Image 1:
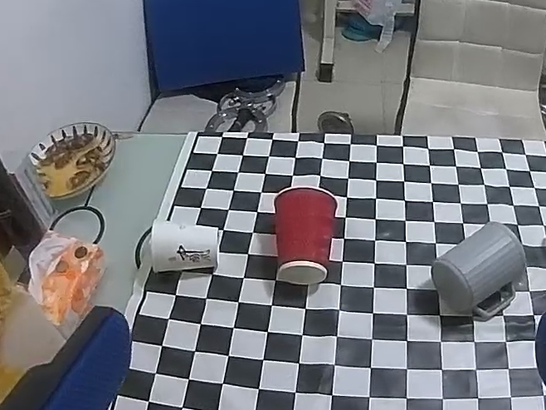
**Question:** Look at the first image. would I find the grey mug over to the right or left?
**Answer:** right

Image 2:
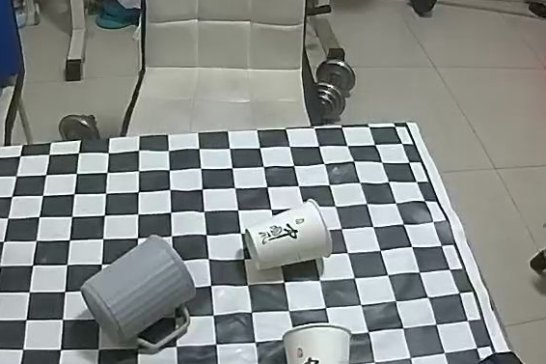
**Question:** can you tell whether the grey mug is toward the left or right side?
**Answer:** left

